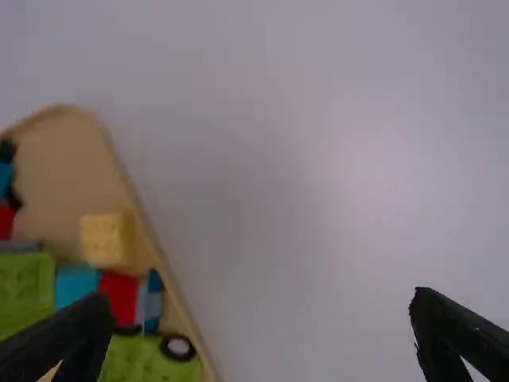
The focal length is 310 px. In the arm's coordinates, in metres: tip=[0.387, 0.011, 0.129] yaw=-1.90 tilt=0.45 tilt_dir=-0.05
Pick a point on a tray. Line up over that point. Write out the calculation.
Tray: pixel (64, 167)
Going straight down, the gripper lands at: (288, 231)
Error right in the image ≈ -0.189 m
Error up in the image ≈ 0.055 m
Image right, in the arm's axes = (cos(yaw), sin(yaw)) = (cos(-1.90), sin(-1.90)) = (-0.323, -0.946)
Image up, in the arm's axes = (-sin(yaw), cos(yaw)) = (0.946, -0.323)
Move = error right × image right + error up × image up = -0.189 × (-0.323, -0.946) + 0.055 × (0.946, -0.323) = (0.113, 0.161) m
Goal = tip + move = (0.387, 0.011) + (0.113, 0.161) = (0.500, 0.172) m
Distance to move = √(0.113² + 0.161²) = 0.197 m
Lined up before moving (within 0.02 m)? 0.197 ≥ 0.02, so no
